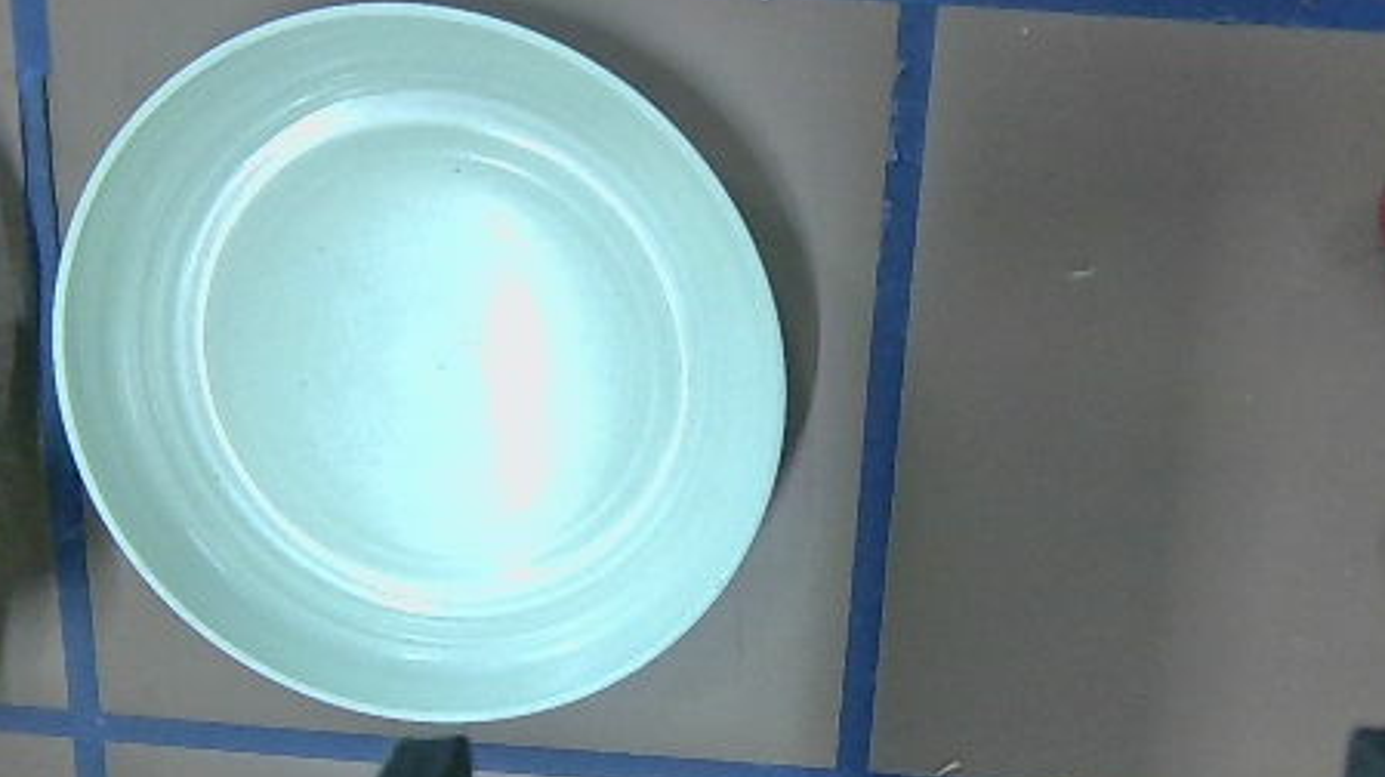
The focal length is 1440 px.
is the pale mint plate thinner than 47 centimetres across
(A) Yes (B) No
A

Tell me the distance from the viewpoint to the pale mint plate.
(A) 61 centimetres (B) 40 centimetres
B

